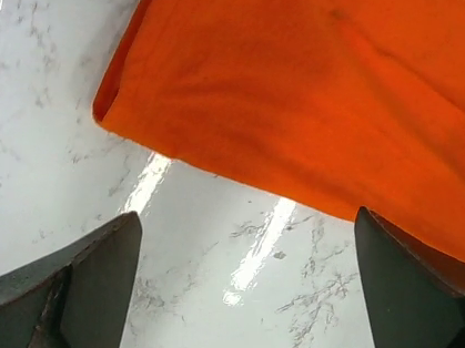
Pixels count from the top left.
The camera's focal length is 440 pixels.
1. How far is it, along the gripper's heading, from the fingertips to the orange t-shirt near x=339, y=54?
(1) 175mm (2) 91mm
1
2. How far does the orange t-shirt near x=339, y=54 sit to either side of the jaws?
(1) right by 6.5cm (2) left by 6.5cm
1
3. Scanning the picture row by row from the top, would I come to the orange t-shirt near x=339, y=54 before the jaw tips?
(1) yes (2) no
1
